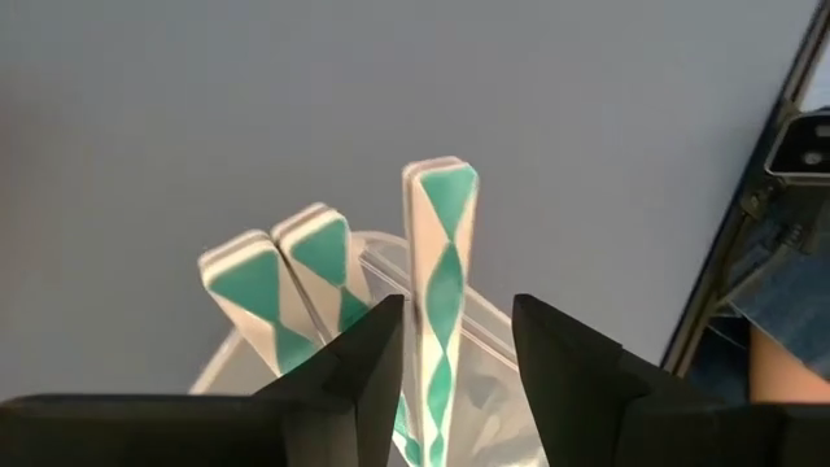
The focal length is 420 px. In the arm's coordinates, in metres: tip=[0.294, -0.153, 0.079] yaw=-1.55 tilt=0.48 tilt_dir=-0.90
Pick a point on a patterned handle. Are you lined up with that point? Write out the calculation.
Patterned handle: at (435, 311)
Spot straight below the gripper: (373, 270)
Error right in the image ~ -0.011 m, ignoring height (the point only appears right of the landing spot because of the viewpoint)
Error up in the image ~ 0.003 m
Image right, in the arm's axes = (cos(yaw), sin(yaw)) = (cos(-1.55), sin(-1.55)) = (0.021, -1.000)
Image up, in the arm's axes = (-sin(yaw), cos(yaw)) = (1.000, 0.021)
Move = error right * image right + error up * image up = -0.011 * (0.021, -1.000) + 0.003 * (1.000, 0.021) = (0.003, 0.011) m
Target = tip + move = (0.294, -0.153) + (0.003, 0.011) = (0.297, -0.142) m
Length of the move = sqrt(0.003**2 + 0.011**2) = 0.011 m
Lined up (within 0.02 m)? 0.011 < 0.02, so yes
